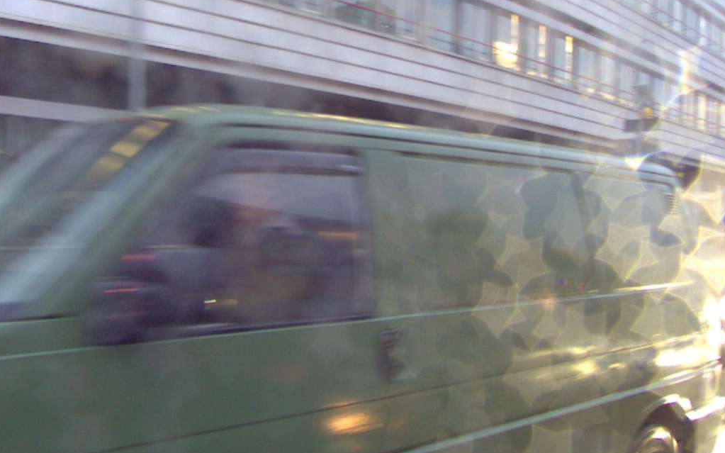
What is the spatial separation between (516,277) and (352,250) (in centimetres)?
63

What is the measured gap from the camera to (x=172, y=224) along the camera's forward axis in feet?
5.56

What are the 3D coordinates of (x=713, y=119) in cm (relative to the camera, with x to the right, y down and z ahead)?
(1465, -432, 3142)

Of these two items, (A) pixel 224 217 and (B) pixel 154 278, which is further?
(B) pixel 154 278

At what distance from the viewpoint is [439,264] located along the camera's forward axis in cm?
239

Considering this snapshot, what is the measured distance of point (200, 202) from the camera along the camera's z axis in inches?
69.1

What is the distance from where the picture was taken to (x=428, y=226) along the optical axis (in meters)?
2.40

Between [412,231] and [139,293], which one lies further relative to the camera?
[139,293]

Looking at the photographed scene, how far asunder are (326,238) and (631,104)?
961 inches

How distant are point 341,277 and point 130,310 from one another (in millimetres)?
1343

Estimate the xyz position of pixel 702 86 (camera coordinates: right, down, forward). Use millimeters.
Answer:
(13708, -5432, 30306)

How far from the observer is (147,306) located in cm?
323

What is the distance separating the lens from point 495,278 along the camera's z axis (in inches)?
102

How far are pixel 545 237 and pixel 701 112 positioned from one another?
30.2m

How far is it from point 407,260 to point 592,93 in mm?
21915

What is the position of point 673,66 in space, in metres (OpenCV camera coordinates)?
(11.45, -5.69, 27.61)

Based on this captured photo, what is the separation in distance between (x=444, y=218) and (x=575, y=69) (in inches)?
35.2

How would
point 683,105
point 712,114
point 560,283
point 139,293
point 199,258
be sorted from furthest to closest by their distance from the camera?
1. point 712,114
2. point 683,105
3. point 139,293
4. point 560,283
5. point 199,258

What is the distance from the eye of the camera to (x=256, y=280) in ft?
7.83

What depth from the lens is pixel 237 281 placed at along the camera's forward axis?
2494 millimetres

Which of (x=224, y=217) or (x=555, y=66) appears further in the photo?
(x=555, y=66)

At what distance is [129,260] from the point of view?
162 centimetres

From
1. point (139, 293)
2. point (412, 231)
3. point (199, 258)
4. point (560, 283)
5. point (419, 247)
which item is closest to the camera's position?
point (199, 258)
